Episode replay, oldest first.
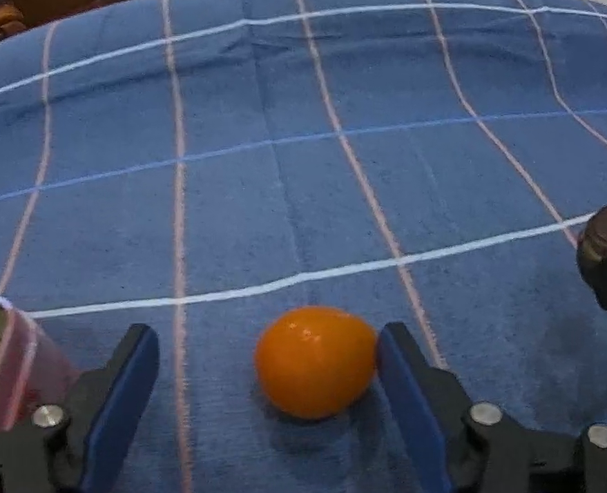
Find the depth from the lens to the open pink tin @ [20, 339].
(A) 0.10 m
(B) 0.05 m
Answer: (A)
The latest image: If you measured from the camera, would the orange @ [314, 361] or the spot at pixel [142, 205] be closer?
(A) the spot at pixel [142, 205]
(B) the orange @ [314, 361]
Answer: (B)
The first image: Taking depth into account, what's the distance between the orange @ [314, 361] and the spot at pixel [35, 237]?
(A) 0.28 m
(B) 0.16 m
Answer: (B)
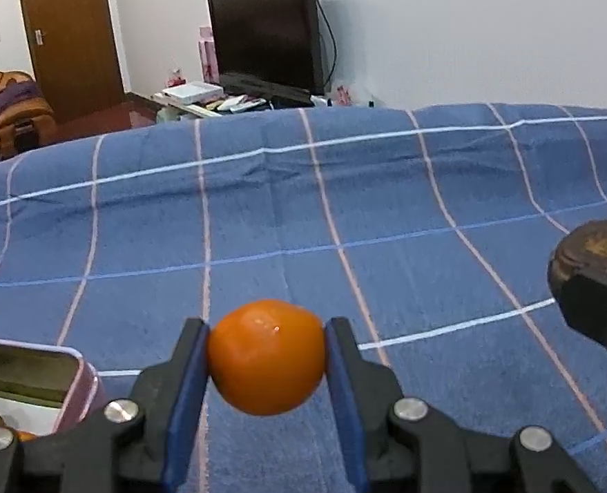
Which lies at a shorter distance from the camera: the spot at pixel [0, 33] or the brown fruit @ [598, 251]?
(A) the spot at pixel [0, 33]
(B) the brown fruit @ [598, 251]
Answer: (B)
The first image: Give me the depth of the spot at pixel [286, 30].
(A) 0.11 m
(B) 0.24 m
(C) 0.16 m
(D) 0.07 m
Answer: (B)
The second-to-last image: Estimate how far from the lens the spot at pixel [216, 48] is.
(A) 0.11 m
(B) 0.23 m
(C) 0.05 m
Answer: (B)
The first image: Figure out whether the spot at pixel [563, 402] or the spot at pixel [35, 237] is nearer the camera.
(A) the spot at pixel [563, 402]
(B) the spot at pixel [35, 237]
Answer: (A)
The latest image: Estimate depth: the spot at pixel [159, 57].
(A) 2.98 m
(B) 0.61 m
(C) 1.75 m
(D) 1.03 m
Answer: (A)
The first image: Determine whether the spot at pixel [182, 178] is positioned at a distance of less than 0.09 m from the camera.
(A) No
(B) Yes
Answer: (A)
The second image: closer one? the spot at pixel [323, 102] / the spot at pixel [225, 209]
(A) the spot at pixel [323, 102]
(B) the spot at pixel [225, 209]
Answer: (B)
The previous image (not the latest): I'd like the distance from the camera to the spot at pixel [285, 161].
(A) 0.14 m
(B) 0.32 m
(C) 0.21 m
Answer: (C)
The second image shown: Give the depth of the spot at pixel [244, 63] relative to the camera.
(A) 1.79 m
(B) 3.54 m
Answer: (A)
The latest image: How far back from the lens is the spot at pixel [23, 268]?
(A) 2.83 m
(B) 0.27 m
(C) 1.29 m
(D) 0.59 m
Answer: (B)
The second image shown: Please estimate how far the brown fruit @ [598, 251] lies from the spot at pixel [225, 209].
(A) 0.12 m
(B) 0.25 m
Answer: (B)
